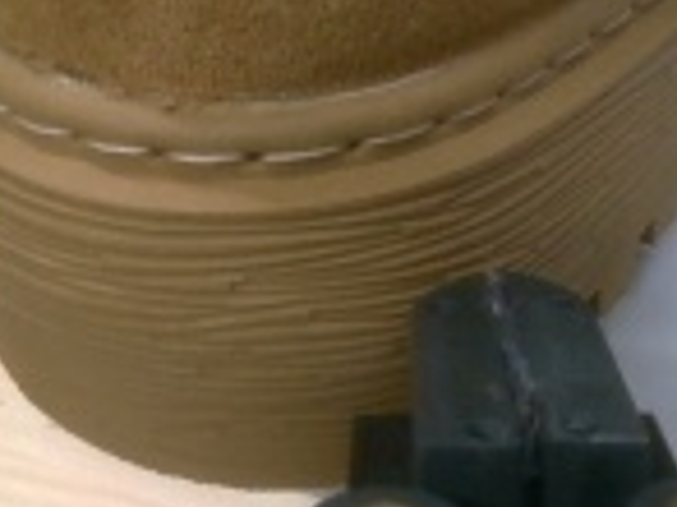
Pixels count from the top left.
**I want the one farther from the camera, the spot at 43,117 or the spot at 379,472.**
spot at 43,117

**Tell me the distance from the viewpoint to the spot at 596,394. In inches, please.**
3.1

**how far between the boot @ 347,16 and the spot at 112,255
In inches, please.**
1.5

